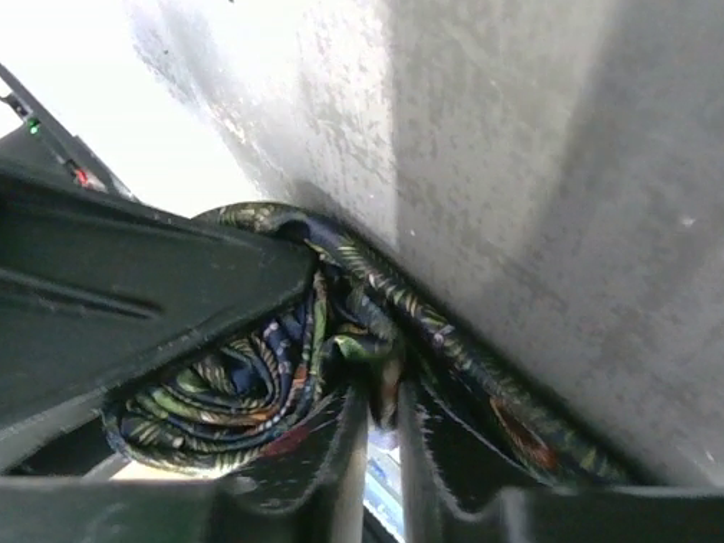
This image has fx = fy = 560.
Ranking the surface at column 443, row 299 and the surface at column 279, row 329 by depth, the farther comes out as the surface at column 279, row 329.
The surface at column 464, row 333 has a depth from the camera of 4.3 in.
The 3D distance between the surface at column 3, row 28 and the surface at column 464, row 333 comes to 14.7 in.
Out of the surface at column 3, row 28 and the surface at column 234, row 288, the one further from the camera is the surface at column 3, row 28.
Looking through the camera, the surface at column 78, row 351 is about 4.9 in away.
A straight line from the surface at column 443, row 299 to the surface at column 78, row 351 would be 3.1 in long.
